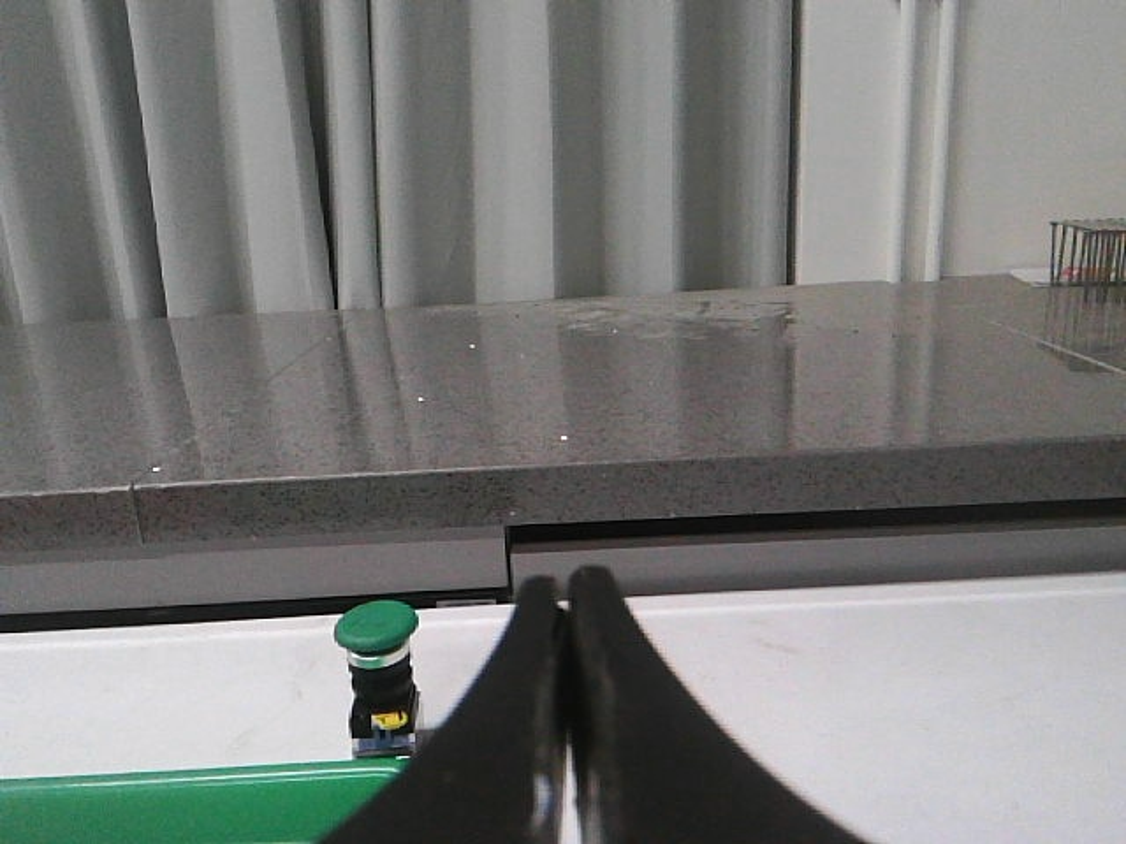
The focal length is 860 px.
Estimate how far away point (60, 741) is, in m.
0.45
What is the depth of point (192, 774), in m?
0.39
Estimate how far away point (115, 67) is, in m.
1.06
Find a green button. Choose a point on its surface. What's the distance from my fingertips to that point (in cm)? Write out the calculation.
Where the fingertips would meet: at (579, 639), depth ~ 11.7 cm
Green button: at (380, 677), depth ~ 39.8 cm
Forward = object depth - fingertip depth = 39.8 - 11.7 = 28.1 cm
Right of the fingertips ~ -8.4 cm
Down from the fingertips ~ 9.4 cm
Total distance = sqrt(forward**2 + right**2 + down**2) = sqrt(28.1**2 + (-8.4)**2 + 9.4**2) = 30.8 cm
